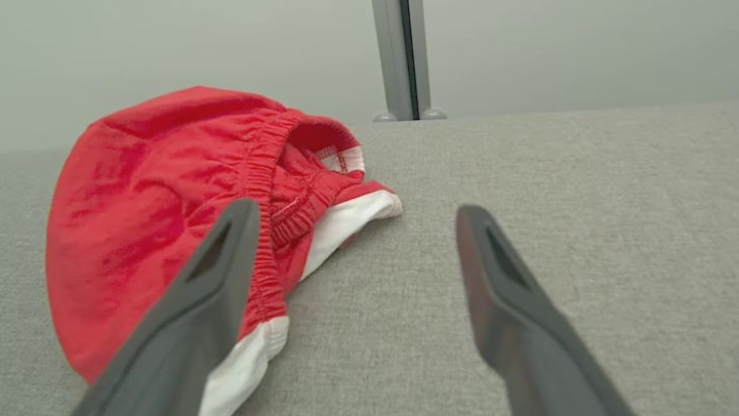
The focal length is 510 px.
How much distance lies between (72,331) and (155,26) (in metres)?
0.622

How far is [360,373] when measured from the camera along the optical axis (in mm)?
211

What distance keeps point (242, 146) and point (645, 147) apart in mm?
259

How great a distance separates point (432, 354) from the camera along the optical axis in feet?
0.700

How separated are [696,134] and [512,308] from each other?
335 mm

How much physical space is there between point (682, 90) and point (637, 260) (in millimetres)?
511

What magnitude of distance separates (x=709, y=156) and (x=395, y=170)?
199mm

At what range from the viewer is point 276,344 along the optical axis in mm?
212

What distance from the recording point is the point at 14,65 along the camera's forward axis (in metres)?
0.796

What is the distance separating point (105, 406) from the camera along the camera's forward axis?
0.063 metres

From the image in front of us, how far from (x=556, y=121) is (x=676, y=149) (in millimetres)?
91

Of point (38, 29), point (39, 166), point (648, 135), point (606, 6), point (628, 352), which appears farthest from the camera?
point (38, 29)

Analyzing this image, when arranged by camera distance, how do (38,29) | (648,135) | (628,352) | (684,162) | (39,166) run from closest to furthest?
(628,352)
(684,162)
(648,135)
(39,166)
(38,29)

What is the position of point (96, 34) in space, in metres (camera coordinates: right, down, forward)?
(-0.414, -0.264, 0.739)

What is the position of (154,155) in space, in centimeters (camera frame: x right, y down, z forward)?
(-11.1, -2.8, 25.6)

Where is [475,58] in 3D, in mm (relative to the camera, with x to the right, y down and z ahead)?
(141, -200, 663)

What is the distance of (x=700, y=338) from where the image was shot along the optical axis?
203mm

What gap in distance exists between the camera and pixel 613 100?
2.168 feet

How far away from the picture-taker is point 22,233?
0.344 meters

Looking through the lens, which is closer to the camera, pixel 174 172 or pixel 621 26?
pixel 174 172

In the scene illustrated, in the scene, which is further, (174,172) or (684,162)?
(684,162)

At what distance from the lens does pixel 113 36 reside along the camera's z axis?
2.413 ft

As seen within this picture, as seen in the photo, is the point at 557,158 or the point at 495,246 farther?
the point at 557,158
